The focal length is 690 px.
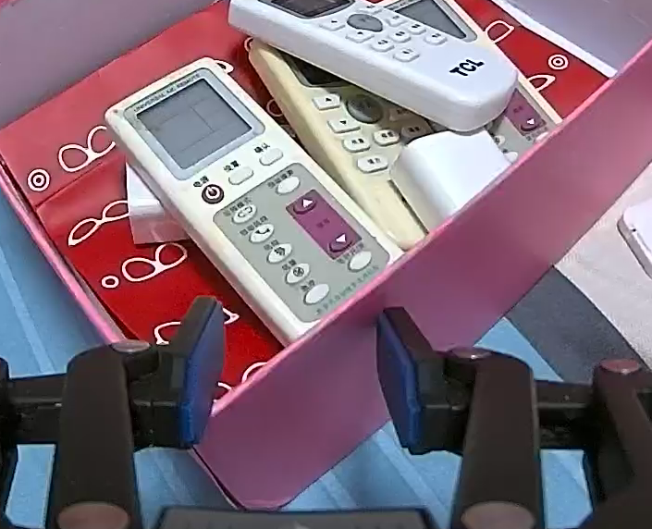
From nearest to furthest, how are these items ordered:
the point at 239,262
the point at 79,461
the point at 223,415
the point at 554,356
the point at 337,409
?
the point at 79,461
the point at 223,415
the point at 337,409
the point at 239,262
the point at 554,356

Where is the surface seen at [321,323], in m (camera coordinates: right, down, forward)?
(-0.001, 0.013, 0.148)

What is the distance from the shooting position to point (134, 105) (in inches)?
10.04

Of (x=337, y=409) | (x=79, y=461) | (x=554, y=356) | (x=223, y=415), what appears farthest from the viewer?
(x=554, y=356)

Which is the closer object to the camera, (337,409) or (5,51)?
(337,409)

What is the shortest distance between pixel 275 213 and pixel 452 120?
80 mm

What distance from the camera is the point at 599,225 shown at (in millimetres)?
292

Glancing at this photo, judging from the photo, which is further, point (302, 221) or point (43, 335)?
point (43, 335)

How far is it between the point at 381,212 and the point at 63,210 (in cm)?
13.1

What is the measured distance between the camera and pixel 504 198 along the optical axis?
0.18 meters

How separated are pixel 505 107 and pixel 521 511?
0.23 meters

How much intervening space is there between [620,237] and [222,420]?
21.5cm

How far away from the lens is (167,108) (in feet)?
0.84

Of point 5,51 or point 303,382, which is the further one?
point 5,51

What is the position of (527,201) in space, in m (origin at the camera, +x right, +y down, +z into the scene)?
(0.060, -0.018, 0.197)

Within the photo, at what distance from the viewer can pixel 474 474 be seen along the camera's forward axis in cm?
7.3

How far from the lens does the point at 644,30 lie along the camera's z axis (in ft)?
1.00

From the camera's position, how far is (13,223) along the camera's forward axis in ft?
1.00

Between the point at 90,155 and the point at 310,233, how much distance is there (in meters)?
0.11

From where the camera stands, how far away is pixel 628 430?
0.250 feet

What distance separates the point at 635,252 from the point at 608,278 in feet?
0.06

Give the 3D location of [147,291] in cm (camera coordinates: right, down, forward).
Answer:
(-6.7, 1.1, 25.6)

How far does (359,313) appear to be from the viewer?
0.15 m
